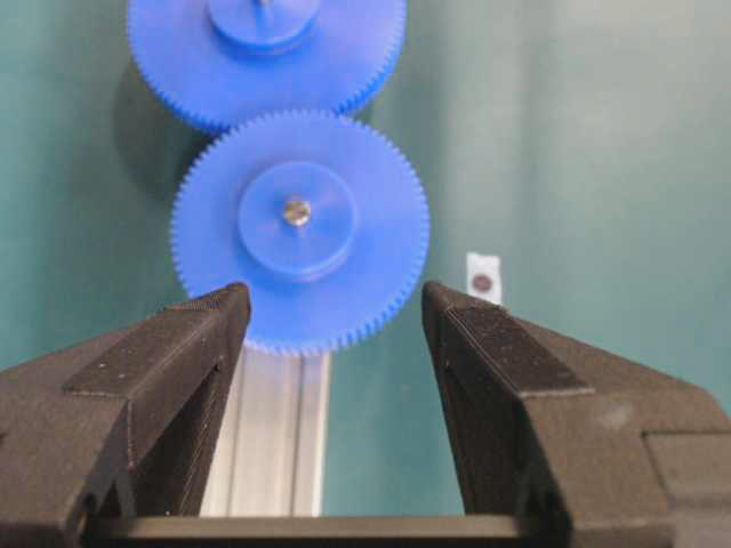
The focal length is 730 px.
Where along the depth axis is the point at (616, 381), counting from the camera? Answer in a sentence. The point at (616, 381) is at a depth of 9.7 centimeters.
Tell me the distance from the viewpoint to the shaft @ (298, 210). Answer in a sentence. The shaft @ (298, 210) appears at a camera distance of 32.6 centimeters.
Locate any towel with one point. The camera can't see the towel from here.
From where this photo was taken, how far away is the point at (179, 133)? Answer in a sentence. From where the picture was taken, the point at (179, 133) is about 43.1 centimeters away.
